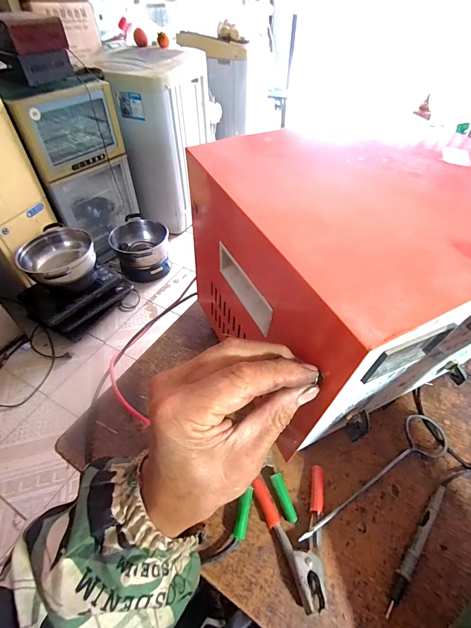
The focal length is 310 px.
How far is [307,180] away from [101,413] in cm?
31.1

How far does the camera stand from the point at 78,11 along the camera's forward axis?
1.39m

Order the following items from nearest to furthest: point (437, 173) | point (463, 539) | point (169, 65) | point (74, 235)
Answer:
1. point (437, 173)
2. point (463, 539)
3. point (74, 235)
4. point (169, 65)

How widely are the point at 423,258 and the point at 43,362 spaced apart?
1.43 m

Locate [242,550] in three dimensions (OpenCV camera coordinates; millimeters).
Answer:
(6, 206, 269)

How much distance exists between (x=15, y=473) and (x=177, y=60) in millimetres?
1791

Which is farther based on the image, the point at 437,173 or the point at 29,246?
the point at 29,246

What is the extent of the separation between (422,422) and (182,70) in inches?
65.72

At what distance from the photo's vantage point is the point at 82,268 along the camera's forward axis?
1197mm

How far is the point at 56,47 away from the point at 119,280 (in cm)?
83.2

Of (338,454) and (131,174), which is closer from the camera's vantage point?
(338,454)

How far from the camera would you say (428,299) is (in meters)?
0.17

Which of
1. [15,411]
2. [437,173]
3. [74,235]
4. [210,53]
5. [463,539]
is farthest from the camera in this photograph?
[210,53]

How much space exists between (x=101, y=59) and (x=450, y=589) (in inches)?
75.28

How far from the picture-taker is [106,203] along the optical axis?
1645 millimetres

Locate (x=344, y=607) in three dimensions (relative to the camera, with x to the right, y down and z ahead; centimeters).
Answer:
(8.8, 23.6, 24.9)

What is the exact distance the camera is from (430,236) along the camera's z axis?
0.20 m

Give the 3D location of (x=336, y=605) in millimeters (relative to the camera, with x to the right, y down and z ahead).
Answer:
(81, 235, 249)

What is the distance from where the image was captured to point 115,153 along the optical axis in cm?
141.1

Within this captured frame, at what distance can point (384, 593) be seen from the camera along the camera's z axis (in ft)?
0.84

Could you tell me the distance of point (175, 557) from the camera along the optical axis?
0.20m

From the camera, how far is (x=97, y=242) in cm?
162.1

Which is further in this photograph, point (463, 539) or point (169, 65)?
point (169, 65)
